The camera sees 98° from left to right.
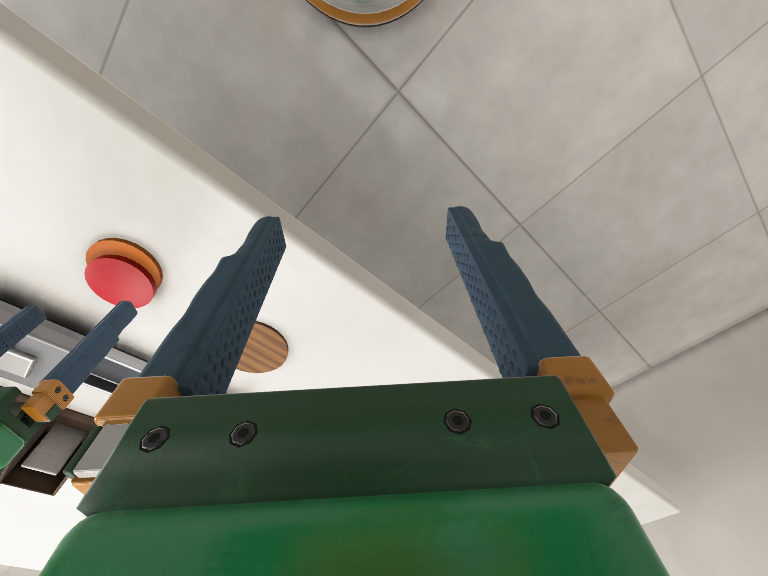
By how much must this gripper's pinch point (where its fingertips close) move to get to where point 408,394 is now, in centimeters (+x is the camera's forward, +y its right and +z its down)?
(-10.3, 1.4, 5.0)

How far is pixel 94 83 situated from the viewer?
0.296 metres

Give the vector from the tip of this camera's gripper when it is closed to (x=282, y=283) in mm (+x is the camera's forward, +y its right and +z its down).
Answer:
(238, -114, 25)

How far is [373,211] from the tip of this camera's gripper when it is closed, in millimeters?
976

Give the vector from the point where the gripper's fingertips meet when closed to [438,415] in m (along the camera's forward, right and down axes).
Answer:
(-0.107, 0.019, 0.053)

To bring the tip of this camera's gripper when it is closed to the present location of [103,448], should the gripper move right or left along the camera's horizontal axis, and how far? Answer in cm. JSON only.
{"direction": "left", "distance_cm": 4.5}

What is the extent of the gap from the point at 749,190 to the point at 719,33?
55.7cm

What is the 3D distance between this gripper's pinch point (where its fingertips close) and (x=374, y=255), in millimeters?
1052

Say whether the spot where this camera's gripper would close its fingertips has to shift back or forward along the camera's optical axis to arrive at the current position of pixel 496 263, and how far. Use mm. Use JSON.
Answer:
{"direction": "back", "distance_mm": 49}

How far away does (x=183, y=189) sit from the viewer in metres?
0.333

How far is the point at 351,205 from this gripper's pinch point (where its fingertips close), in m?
0.970

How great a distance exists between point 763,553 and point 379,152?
183.8 cm

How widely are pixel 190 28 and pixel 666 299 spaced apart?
1892mm

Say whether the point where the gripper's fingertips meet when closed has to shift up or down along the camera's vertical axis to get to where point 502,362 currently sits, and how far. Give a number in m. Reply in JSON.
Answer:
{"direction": "down", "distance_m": 0.052}

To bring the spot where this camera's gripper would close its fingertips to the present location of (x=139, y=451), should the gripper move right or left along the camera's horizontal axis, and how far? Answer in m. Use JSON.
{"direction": "left", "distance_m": 0.031}

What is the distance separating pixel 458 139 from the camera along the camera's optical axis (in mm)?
992

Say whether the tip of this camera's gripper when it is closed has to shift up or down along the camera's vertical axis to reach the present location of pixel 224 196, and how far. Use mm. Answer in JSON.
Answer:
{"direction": "up", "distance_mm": 63}

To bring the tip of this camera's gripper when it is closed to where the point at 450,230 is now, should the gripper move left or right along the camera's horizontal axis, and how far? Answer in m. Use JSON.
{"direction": "right", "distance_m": 0.040}

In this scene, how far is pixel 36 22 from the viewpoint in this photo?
799 mm

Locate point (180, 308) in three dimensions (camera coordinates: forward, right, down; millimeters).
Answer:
(419, -257, 26)
